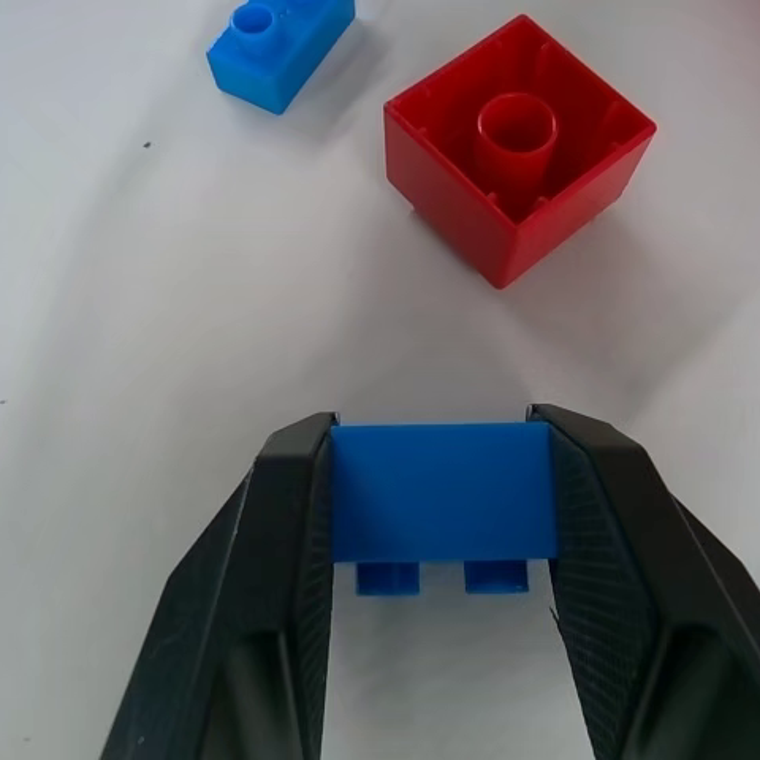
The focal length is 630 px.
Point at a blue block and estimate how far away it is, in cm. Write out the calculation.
Position in the image: (444, 496)
Endpoints: (441, 425), (444, 561)
Span in pixels = sqrt((444 - 441)^2 + (561 - 425)^2) = 136 px
True span: about 1.9 cm
Depth = focal length * true span / span in pixels = 630 * 1.9 / 136 = 8.8 cm
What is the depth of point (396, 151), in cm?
11.2
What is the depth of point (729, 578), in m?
0.062
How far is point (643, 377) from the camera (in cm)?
11.1
